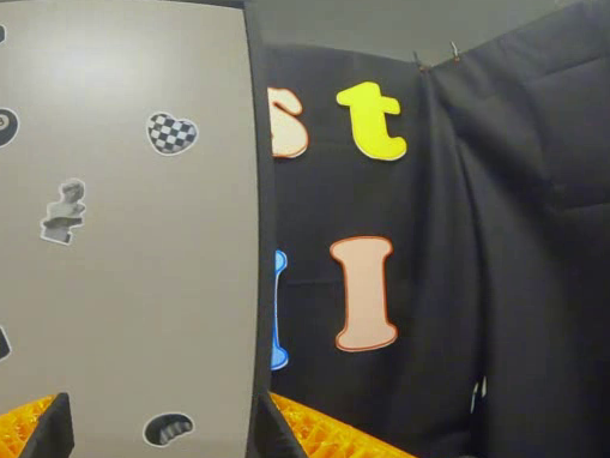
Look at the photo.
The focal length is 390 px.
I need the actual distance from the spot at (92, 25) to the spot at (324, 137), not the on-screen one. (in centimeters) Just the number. 71.9
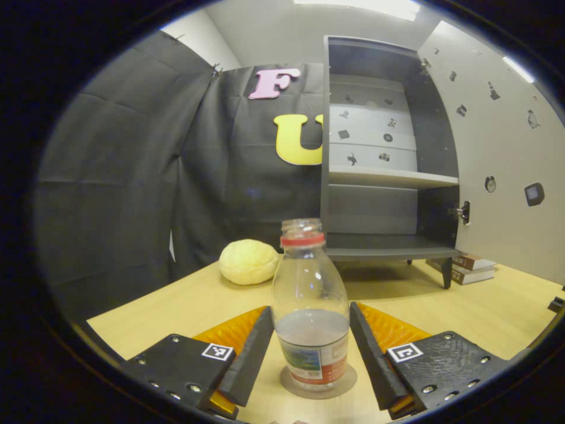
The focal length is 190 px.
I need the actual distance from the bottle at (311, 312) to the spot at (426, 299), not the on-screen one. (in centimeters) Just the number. 44.4
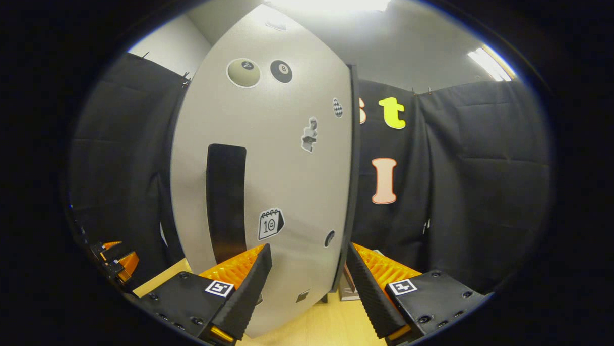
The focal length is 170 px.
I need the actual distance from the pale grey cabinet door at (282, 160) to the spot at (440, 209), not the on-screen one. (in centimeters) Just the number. 94.1
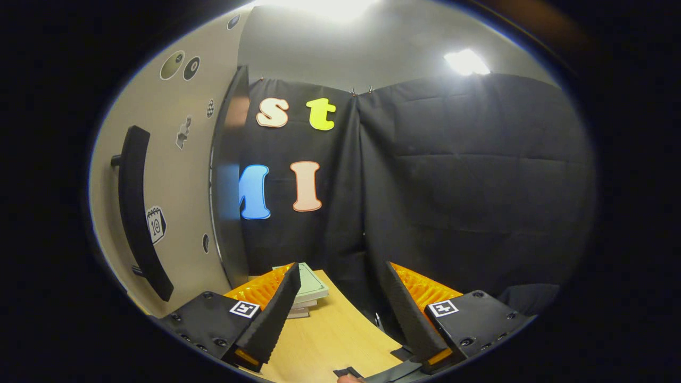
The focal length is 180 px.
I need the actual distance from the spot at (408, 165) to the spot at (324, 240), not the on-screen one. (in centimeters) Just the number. 64.3
